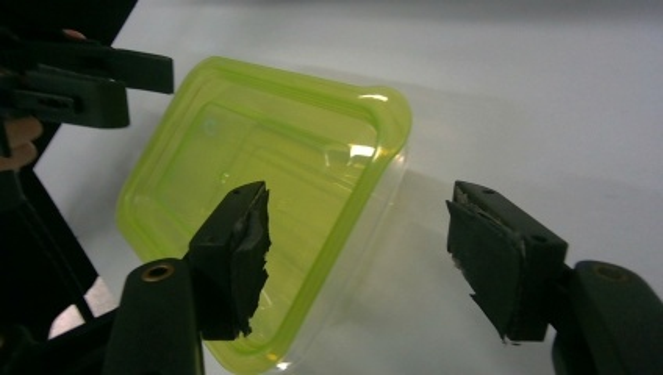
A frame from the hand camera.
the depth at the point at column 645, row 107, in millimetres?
About 122 mm.
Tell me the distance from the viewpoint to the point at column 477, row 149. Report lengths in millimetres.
About 149 mm.
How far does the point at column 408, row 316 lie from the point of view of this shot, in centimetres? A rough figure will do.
About 14 cm.
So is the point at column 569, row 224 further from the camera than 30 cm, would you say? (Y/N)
N.
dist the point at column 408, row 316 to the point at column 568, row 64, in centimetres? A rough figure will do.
About 12 cm.
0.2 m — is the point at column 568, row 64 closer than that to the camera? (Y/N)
Y.
